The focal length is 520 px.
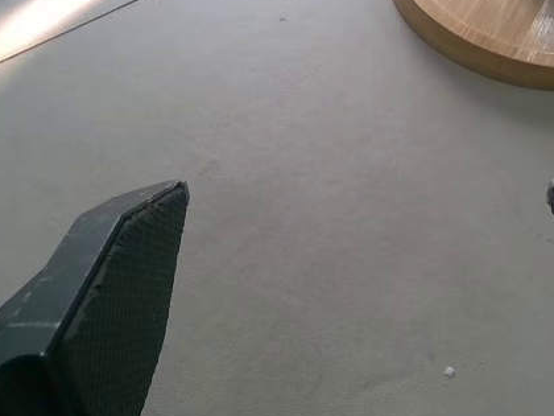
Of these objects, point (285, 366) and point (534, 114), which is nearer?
point (285, 366)

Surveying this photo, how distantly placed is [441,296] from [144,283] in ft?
0.328

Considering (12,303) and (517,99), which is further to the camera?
(517,99)

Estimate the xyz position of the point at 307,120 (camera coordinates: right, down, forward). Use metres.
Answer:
(0.012, -0.032, 0.189)

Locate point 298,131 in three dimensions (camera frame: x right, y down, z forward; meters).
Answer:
(0.008, -0.028, 0.186)

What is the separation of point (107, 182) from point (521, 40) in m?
0.164

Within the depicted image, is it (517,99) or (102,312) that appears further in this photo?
(517,99)

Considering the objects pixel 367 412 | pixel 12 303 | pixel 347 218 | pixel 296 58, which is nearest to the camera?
pixel 12 303

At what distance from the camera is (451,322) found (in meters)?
0.147

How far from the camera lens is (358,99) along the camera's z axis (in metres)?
0.192

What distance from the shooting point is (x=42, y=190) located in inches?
7.02

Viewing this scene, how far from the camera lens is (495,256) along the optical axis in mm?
156

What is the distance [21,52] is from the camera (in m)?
0.214

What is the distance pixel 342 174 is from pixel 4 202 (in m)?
0.111

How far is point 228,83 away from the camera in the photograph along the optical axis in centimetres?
20.0

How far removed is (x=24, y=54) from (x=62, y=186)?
72 millimetres

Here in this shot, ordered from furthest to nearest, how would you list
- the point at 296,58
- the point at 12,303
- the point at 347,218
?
the point at 296,58, the point at 347,218, the point at 12,303

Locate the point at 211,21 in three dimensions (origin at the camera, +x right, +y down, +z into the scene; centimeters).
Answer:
(-2.7, -7.9, 21.8)

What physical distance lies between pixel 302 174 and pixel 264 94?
40 millimetres

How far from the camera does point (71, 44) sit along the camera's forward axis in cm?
21.4

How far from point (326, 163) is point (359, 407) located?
79 mm

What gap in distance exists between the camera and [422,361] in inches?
5.62

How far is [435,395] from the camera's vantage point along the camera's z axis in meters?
0.138
